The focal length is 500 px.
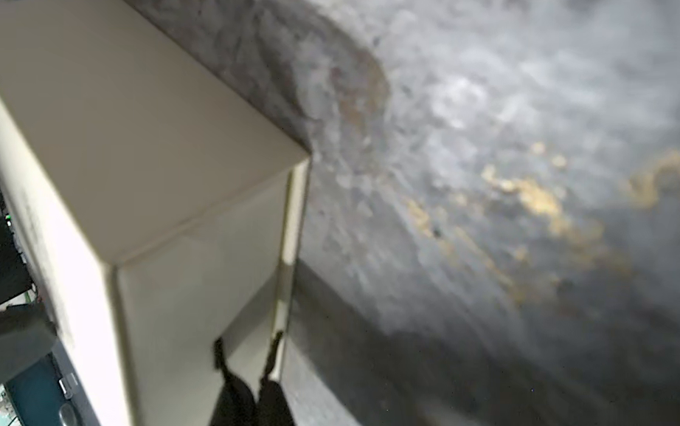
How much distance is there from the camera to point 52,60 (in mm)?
86

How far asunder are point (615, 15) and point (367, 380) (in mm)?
69

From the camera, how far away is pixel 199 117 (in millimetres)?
81

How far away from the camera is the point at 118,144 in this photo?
7.4 centimetres

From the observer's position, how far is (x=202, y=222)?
0.223 feet

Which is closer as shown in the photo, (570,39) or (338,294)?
(570,39)

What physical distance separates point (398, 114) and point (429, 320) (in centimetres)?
2.8

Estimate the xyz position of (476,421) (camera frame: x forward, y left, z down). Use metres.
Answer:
(0.077, -0.018, 0.026)

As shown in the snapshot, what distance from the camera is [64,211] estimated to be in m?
0.065

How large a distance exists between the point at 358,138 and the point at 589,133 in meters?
0.029

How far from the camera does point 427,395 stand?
0.273ft

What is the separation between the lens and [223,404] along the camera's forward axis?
8.9 cm

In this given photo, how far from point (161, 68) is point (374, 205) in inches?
1.90

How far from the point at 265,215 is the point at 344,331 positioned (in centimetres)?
2.7

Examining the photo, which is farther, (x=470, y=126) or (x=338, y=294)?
(x=338, y=294)

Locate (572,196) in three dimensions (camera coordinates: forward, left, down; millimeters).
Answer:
(52, -22, -2)

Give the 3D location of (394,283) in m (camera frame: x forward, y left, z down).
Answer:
(0.077, -0.007, 0.009)

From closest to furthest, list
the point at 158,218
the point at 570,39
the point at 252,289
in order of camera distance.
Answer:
the point at 570,39 → the point at 158,218 → the point at 252,289

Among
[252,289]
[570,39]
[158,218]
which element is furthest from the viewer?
[252,289]

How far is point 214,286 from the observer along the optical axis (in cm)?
7.9

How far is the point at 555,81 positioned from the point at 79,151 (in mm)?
65

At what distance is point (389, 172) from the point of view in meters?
0.068
